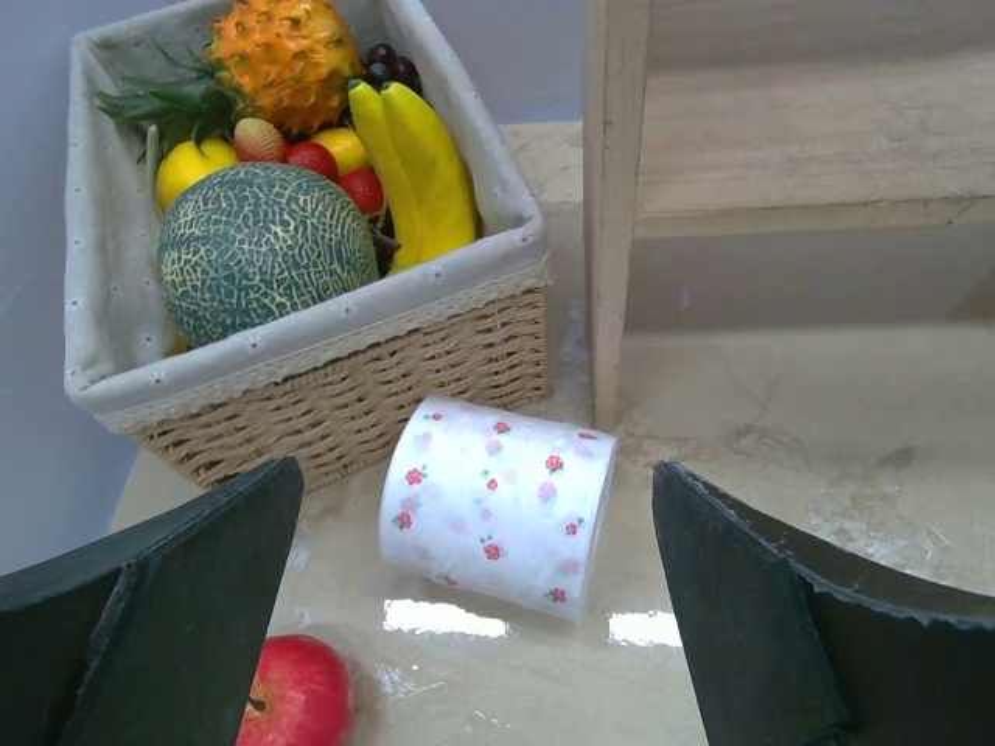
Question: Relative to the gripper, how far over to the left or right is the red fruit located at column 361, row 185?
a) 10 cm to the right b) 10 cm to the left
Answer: b

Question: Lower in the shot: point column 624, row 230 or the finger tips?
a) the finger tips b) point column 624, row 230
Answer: a

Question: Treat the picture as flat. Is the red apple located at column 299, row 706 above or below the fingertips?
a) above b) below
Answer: b

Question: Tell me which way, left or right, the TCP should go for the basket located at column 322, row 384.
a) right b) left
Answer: b

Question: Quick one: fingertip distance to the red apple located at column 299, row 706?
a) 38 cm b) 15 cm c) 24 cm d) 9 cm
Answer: c

